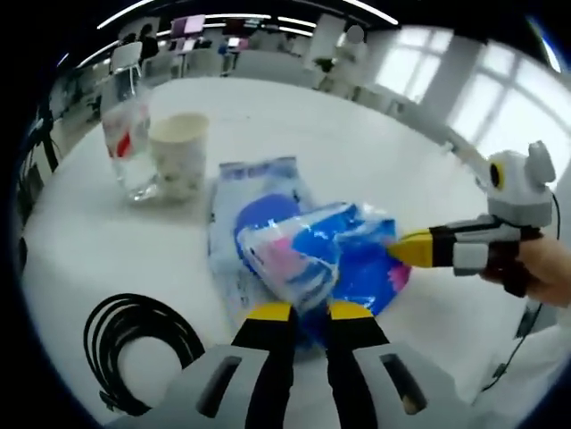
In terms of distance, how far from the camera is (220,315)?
0.13m

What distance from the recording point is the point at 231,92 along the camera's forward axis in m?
0.49

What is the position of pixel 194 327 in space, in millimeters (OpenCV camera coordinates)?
(-85, 84, 113)

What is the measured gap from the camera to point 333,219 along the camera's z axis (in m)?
0.17

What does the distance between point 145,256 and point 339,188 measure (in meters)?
0.26

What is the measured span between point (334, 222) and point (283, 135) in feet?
0.84

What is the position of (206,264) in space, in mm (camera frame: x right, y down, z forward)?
(-87, 39, 151)

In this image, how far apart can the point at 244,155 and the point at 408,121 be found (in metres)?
2.97

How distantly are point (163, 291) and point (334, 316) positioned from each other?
0.458ft

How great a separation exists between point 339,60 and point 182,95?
525.6 cm

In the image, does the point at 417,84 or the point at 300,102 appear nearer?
the point at 300,102

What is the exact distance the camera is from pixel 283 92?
1.979 feet

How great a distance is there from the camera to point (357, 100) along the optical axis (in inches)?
101.29

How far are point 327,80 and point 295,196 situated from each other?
10.125 feet

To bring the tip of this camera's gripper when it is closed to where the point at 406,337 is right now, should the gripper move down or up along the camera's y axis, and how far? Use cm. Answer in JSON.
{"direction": "down", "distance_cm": 7.2}

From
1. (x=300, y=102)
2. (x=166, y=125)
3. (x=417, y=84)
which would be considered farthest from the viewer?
(x=417, y=84)

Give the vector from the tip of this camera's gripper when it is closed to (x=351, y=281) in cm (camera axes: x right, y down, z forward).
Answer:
(3.8, -0.5, 1.1)

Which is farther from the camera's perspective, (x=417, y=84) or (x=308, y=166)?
(x=417, y=84)

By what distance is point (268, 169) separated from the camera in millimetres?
228

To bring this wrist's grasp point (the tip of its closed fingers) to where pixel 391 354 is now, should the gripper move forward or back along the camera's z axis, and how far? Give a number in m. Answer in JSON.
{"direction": "back", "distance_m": 0.071}

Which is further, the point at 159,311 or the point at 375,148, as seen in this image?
the point at 375,148

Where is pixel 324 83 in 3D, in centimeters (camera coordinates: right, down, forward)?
(31.7, -215.2, 241.8)

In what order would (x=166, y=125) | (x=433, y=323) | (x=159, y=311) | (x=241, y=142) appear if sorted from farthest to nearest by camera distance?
(x=241, y=142)
(x=433, y=323)
(x=166, y=125)
(x=159, y=311)

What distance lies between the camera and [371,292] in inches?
5.28

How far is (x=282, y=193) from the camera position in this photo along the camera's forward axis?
21.7 cm

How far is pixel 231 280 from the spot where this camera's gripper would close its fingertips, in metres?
0.06

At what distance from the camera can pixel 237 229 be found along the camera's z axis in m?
0.17
